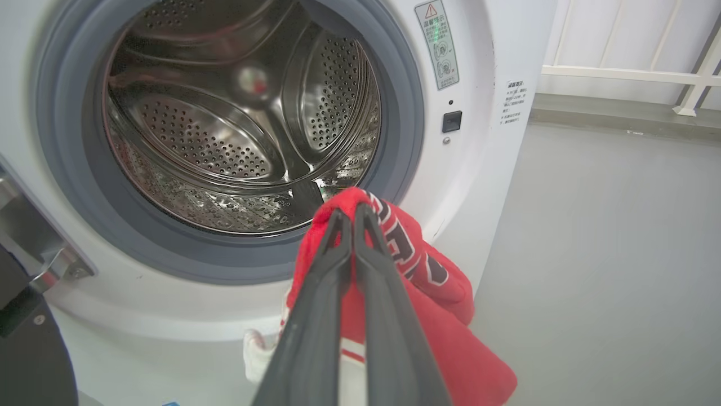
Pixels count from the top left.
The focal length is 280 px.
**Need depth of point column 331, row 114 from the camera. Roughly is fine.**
68 centimetres from the camera.

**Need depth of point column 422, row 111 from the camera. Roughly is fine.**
29 centimetres from the camera.

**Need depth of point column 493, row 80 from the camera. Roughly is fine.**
28 centimetres from the camera.

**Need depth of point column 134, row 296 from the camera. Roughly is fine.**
31 centimetres from the camera.

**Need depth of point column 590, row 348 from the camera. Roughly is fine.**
55 centimetres from the camera.

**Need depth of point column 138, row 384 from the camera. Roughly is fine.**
36 centimetres from the camera.

